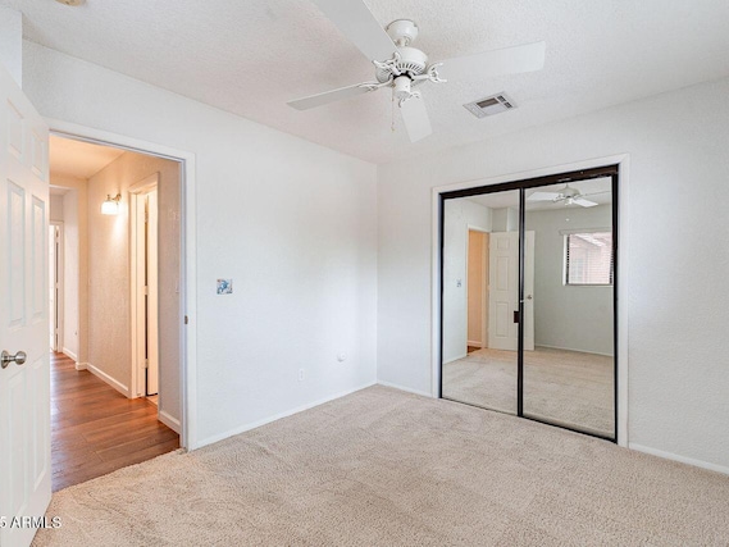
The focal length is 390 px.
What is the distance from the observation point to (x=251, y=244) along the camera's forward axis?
3319 mm

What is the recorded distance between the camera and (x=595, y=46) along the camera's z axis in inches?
84.0

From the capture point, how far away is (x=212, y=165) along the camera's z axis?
3.06 meters

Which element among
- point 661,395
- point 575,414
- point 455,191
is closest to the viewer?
point 661,395

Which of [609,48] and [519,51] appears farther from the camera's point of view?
[609,48]

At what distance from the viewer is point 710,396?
2.49m

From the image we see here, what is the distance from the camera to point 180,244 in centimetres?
309

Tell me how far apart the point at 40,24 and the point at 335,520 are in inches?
118

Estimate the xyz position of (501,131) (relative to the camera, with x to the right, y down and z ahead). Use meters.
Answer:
(1.22, -1.26, 3.41)

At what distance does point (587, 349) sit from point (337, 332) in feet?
7.63

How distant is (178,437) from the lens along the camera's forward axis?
3.24m

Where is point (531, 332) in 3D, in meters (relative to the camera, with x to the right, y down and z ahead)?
(1.52, 0.54, 3.50)

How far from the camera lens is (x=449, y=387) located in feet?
13.2

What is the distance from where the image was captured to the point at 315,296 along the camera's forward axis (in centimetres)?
388

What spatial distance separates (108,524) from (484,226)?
138 inches

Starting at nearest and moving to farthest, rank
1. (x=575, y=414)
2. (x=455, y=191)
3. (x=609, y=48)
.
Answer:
(x=609, y=48), (x=575, y=414), (x=455, y=191)

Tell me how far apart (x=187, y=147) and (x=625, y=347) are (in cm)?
355

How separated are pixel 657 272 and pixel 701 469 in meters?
1.33

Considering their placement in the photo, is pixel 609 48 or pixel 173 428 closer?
pixel 609 48

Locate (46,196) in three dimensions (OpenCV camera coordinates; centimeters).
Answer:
(-171, -41, 219)

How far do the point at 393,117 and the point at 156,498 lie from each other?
299cm

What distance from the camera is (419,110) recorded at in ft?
7.39
